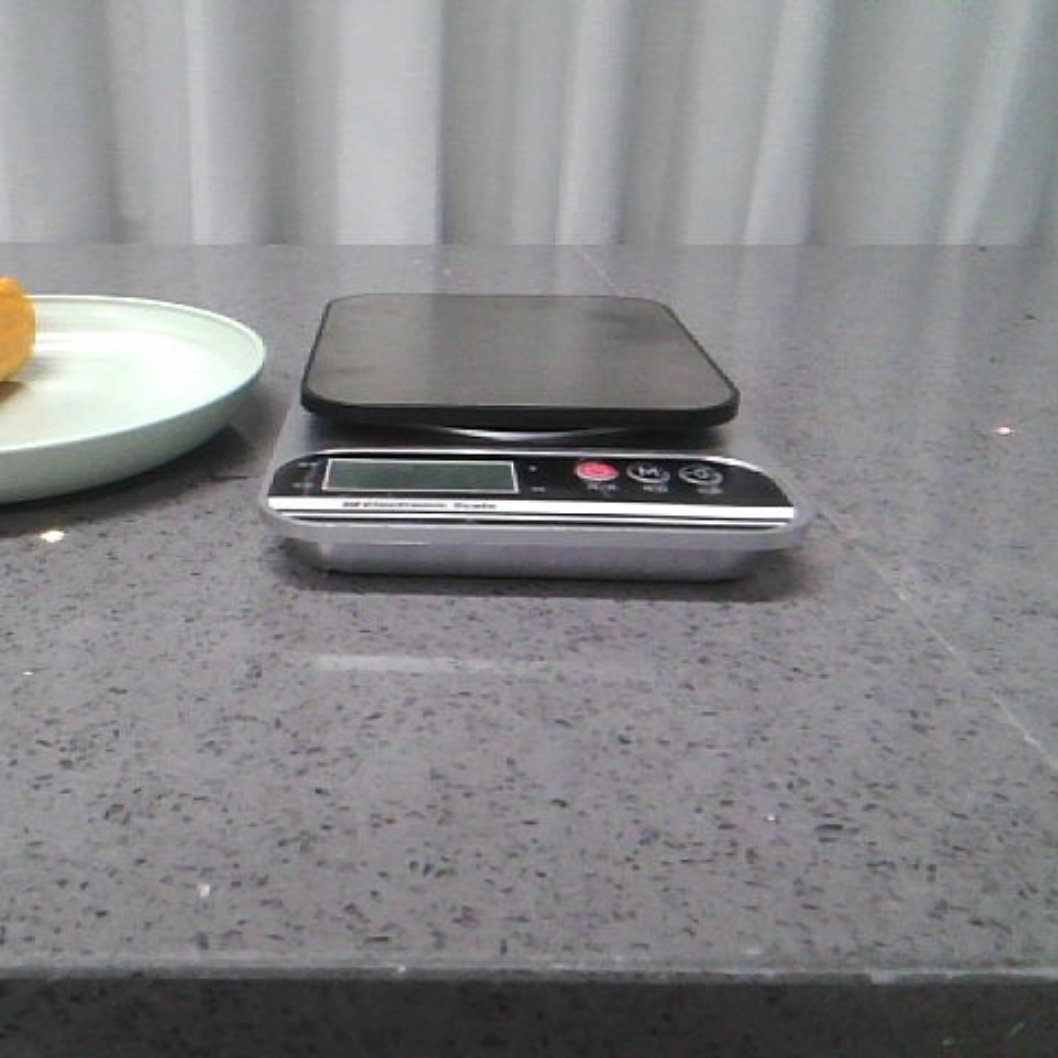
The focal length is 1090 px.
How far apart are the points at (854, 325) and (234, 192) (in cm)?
48.6
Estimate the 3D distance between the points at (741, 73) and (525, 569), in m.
0.63
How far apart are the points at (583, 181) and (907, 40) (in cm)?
26.5
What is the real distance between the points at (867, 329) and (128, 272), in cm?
57.8
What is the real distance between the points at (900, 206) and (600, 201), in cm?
24.1
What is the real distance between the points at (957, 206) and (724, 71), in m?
0.19
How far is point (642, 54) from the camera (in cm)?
76.7
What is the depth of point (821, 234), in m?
0.83
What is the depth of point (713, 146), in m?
0.80
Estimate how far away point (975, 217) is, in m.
0.75
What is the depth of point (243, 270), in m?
0.78
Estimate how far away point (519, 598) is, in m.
0.29
